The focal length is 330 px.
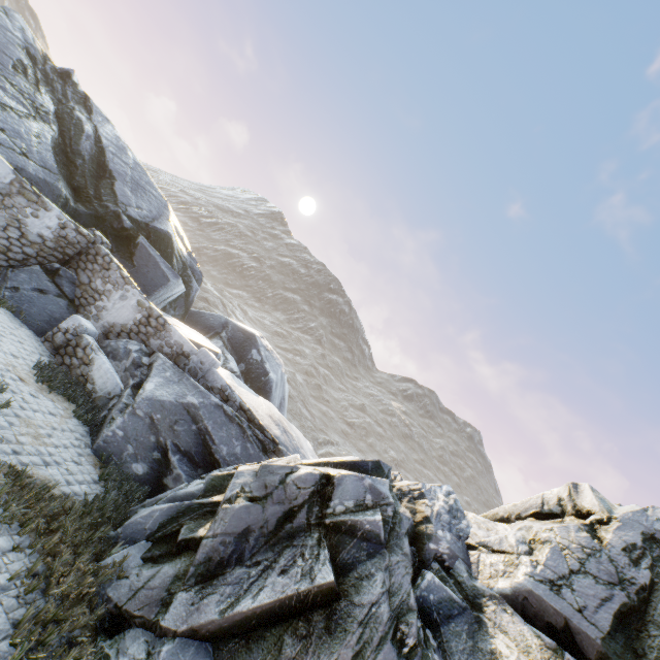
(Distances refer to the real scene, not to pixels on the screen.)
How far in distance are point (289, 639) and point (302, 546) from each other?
3.63 ft

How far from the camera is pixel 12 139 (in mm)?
11102

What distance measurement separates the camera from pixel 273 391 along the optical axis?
19.9m

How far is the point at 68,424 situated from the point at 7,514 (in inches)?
135

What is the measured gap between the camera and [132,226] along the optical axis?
14523 mm

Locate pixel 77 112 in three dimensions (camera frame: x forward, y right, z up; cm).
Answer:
(1518, -1160, 999)

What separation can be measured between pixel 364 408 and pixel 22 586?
66.4 metres

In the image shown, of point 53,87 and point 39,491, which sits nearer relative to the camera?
point 39,491

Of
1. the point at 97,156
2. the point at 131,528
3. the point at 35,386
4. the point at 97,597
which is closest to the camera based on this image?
the point at 97,597

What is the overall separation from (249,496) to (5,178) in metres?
10.6

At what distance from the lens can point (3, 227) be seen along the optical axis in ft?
31.5

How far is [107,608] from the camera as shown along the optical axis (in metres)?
4.71

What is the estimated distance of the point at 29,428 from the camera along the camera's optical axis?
21.5ft

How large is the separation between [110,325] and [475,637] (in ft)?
39.6

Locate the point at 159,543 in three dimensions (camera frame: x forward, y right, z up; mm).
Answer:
(5738, -2968, -3721)

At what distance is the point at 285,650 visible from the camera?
14.0 feet

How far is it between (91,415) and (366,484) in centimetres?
727

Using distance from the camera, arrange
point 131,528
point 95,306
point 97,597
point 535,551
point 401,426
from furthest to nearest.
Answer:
point 401,426, point 95,306, point 131,528, point 535,551, point 97,597

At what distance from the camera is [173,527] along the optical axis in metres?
5.96

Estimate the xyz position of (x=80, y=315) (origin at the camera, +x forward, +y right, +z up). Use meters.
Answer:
(11.00, -8.30, 0.50)

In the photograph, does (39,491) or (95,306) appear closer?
(39,491)

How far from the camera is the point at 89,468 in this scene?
7.08 meters
